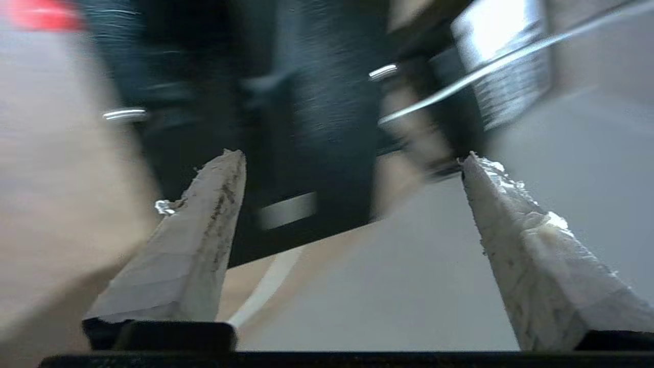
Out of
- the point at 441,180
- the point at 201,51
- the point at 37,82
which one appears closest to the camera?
the point at 201,51

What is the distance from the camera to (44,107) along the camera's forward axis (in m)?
0.275

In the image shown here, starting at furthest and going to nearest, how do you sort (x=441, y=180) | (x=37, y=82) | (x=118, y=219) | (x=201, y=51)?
(x=441, y=180) > (x=118, y=219) > (x=37, y=82) > (x=201, y=51)

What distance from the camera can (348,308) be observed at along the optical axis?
474 mm

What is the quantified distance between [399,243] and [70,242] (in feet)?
1.304

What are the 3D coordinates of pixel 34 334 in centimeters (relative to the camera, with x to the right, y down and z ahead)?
(-34.1, 17.3, 38.4)

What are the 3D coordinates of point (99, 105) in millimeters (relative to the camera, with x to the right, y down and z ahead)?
(-202, -71, 291)

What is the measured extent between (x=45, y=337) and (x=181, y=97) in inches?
15.96

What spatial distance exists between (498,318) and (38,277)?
1.639 feet

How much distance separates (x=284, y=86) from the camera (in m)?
0.191

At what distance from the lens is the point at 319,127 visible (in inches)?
8.46

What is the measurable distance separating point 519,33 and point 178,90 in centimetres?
36.3

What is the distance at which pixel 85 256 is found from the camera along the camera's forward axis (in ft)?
1.181

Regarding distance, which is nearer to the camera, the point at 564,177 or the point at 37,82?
the point at 37,82

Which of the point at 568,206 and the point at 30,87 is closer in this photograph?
the point at 30,87

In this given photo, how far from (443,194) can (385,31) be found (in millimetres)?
328

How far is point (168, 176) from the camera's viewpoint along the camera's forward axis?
0.197m

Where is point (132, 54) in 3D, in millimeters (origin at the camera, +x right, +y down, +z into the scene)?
(-94, -63, 158)

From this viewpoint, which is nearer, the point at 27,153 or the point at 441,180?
the point at 27,153

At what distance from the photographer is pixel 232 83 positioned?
0.592ft

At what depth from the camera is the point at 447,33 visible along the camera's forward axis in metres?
0.331

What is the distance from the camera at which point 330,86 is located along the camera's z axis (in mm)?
202

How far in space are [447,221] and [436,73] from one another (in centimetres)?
20.1
